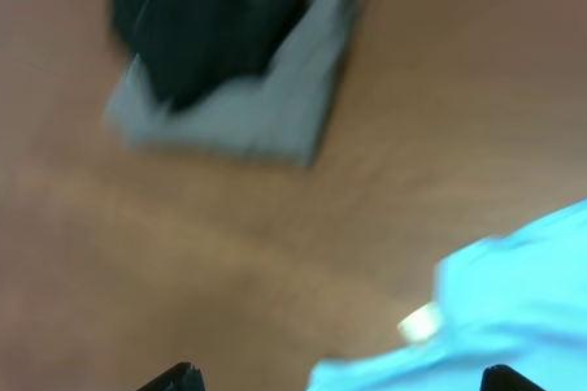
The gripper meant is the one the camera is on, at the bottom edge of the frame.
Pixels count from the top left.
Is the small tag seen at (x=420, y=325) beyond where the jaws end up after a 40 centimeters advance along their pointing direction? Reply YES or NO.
NO

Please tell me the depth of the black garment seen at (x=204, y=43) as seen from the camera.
44.1 centimeters

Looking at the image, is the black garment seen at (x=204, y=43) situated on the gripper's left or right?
Left

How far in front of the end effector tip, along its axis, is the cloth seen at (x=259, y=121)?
39.3 centimeters

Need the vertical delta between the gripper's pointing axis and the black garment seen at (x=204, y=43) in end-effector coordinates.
Up: 6.9 centimeters

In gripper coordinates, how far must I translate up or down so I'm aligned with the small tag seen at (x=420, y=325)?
Down: 16.8 centimeters

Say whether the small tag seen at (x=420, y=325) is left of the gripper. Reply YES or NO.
NO

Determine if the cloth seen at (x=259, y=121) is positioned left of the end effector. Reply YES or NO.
YES

